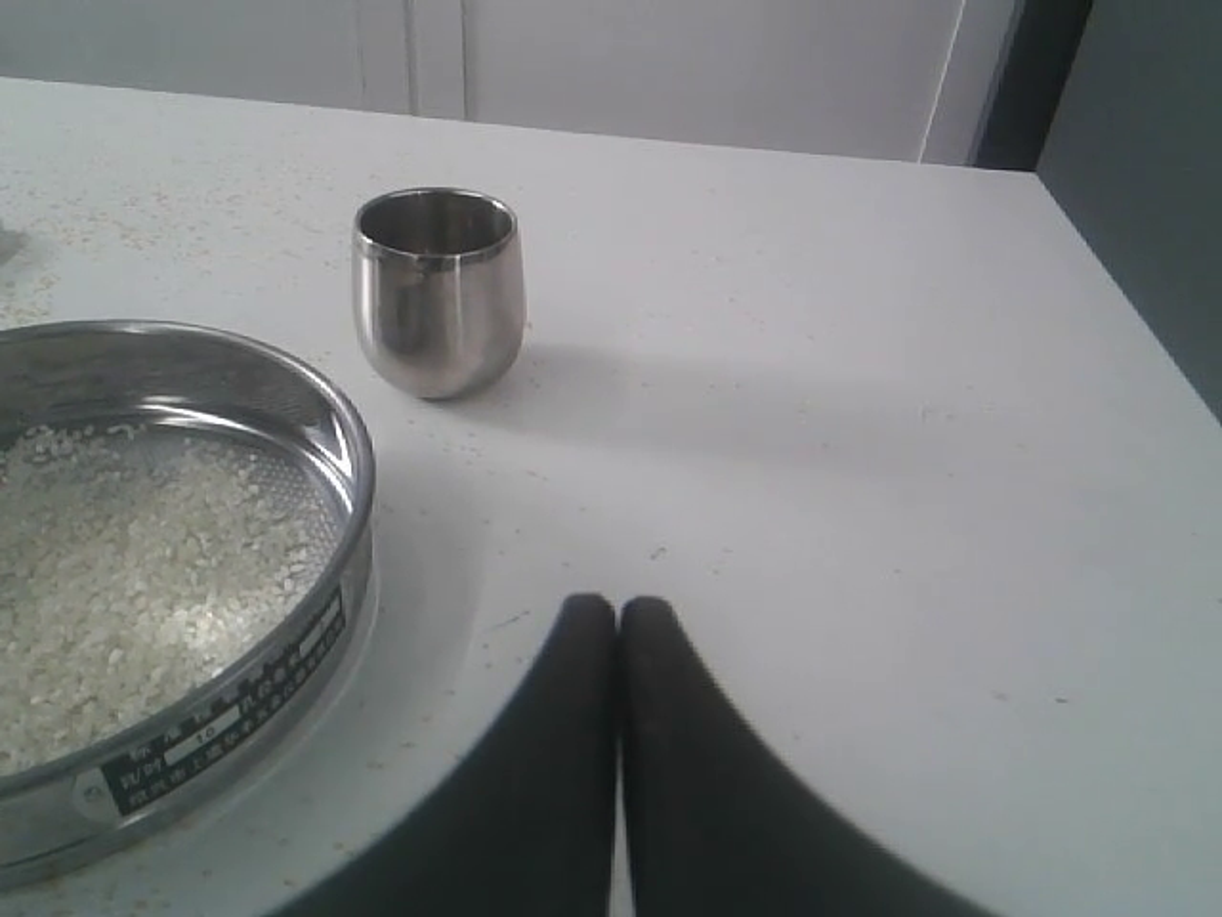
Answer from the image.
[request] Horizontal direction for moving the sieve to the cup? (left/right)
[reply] Right
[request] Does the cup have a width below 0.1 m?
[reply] Yes
